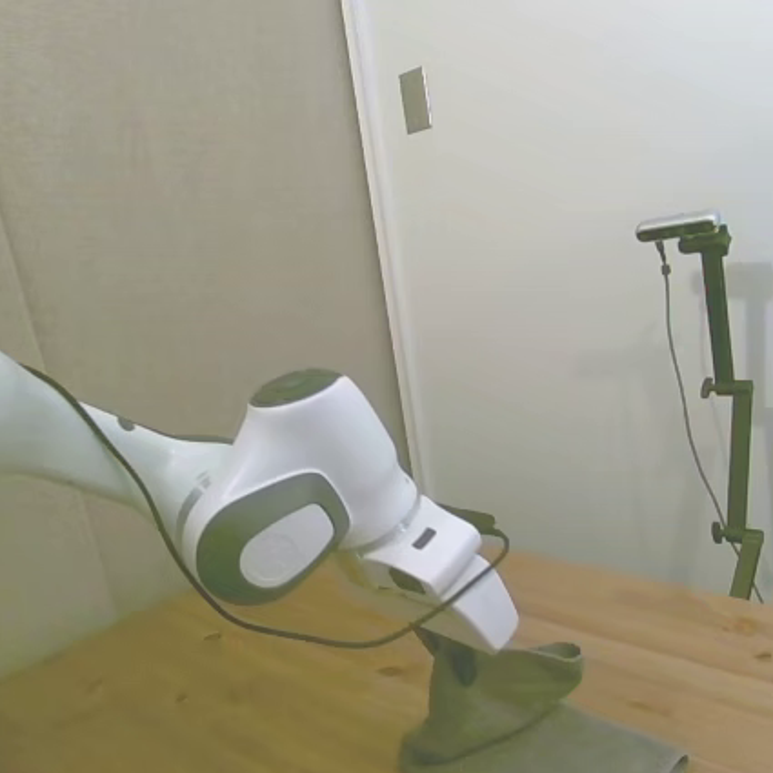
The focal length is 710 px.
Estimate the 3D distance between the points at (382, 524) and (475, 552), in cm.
7.8
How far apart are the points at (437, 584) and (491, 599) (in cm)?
5.4
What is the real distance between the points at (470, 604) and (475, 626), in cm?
2.1
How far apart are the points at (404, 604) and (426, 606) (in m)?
0.035
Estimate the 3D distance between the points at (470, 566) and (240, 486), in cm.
18.8
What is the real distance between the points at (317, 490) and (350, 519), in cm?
4.2
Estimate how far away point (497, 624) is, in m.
0.570
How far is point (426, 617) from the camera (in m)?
0.618
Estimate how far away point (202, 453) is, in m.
0.567
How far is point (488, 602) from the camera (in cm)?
56.3
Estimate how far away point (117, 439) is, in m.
0.532
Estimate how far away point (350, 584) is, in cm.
68.8
